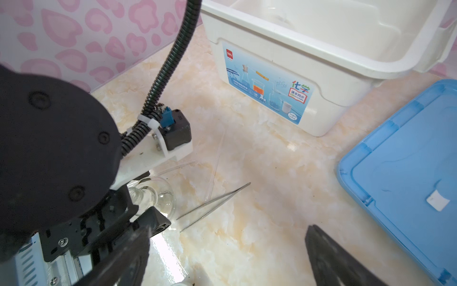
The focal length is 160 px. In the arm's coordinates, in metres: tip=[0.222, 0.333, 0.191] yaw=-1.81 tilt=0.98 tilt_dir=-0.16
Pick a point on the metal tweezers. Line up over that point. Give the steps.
Metal tweezers: at (230, 194)
Where the gripper would land: (239, 236)
Offset right in the picture ≈ -0.012 m
Offset up in the picture ≈ 0.063 m
Picture right, in the arm's axes = (cos(yaw), sin(yaw)) = (cos(-1.81), sin(-1.81)) = (-0.237, -0.972)
Picture up, in the arm's axes = (-sin(yaw), cos(yaw)) = (0.972, -0.237)
Move = offset right · picture right + offset up · picture up = -0.012 · (-0.237, -0.972) + 0.063 · (0.972, -0.237) = (0.064, -0.003) m
Target = tip + move = (0.222, 0.333) + (0.064, -0.003) = (0.286, 0.330) m
Length of the move = √(0.064² + (-0.003)²) = 0.064 m
Lined up to begin with (within 0.02 m)? 0.064 ≥ 0.02, so no
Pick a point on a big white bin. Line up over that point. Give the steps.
Big white bin: at (341, 63)
Where the gripper would land: (239, 236)
Offset right in the picture ≈ 0.122 m
Offset up in the picture ≈ 0.147 m
Picture right, in the arm's axes = (cos(yaw), sin(yaw)) = (cos(-1.81), sin(-1.81)) = (-0.237, -0.972)
Picture up, in the arm's axes = (-sin(yaw), cos(yaw)) = (0.972, -0.237)
Move = offset right · picture right + offset up · picture up = 0.122 · (-0.237, -0.972) + 0.147 · (0.972, -0.237) = (0.114, -0.153) m
Target = tip + move = (0.222, 0.333) + (0.114, -0.153) = (0.336, 0.180) m
Length of the move = √(0.114² + (-0.153)²) = 0.191 m
Lined up to begin with (within 0.02 m)? 0.191 ≥ 0.02, so no
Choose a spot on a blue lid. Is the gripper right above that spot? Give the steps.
Blue lid: at (397, 172)
Where the gripper would land: (239, 236)
Offset right in the picture ≈ 0.267 m
Offset up in the picture ≈ 0.087 m
Picture right, in the arm's axes = (cos(yaw), sin(yaw)) = (cos(-1.81), sin(-1.81)) = (-0.237, -0.972)
Picture up, in the arm's axes = (-sin(yaw), cos(yaw)) = (0.972, -0.237)
Move = offset right · picture right + offset up · picture up = 0.267 · (-0.237, -0.972) + 0.087 · (0.972, -0.237) = (0.021, -0.280) m
Target = tip + move = (0.222, 0.333) + (0.021, -0.280) = (0.243, 0.053) m
Length of the move = √(0.021² + (-0.280)²) = 0.281 m
Lined up (within 0.02 m)? 0.281 ≥ 0.02, so no
